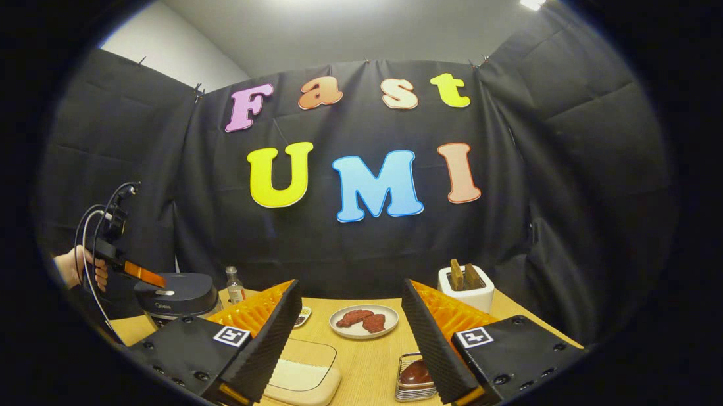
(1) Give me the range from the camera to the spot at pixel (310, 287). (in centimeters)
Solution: 80.2 cm
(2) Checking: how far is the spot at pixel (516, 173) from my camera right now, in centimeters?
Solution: 78.0 cm
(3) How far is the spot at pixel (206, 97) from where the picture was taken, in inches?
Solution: 35.0 in
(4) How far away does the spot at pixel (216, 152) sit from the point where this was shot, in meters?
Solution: 0.839 m
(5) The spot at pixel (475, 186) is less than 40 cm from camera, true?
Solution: Nope
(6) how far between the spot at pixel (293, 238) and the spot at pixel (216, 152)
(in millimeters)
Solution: 631 mm
